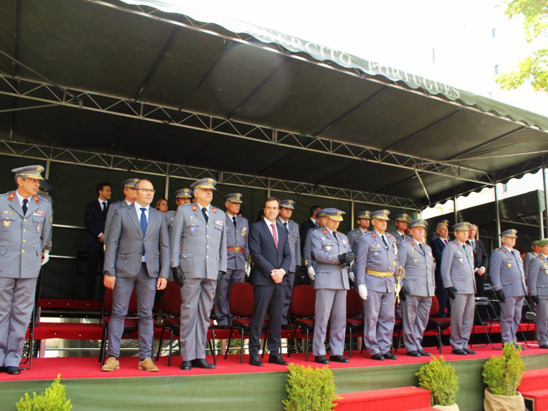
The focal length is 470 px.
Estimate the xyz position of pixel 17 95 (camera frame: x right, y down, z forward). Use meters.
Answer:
(-3.45, -1.49, 6.44)

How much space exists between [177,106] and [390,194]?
667cm

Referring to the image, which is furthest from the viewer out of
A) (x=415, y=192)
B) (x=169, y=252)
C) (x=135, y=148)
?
(x=415, y=192)

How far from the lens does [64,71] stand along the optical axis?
6179mm

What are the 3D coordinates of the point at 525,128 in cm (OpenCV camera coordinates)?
(406, -125, 753)

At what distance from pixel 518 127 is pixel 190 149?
18.4 ft

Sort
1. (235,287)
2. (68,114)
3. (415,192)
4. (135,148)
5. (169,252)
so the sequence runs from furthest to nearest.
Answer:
1. (415,192)
2. (135,148)
3. (68,114)
4. (235,287)
5. (169,252)

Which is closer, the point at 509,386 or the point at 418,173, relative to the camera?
the point at 509,386

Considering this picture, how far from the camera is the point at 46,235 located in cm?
425

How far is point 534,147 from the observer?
27.4 feet

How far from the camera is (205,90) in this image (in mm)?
6548

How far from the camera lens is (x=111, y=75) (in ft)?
20.4

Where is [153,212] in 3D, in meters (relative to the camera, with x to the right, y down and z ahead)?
(-1.15, 0.07, 4.54)

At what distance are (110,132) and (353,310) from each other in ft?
16.3

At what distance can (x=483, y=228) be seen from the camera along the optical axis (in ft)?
43.9

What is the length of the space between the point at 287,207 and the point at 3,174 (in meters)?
5.36

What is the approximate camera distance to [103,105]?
7.15 meters

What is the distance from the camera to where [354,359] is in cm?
539

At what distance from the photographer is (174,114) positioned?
24.4 ft

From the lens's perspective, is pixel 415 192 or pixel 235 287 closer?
pixel 235 287

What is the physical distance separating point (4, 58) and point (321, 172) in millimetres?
6174

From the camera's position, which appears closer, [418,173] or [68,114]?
[68,114]

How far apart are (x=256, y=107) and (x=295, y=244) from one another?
2151mm
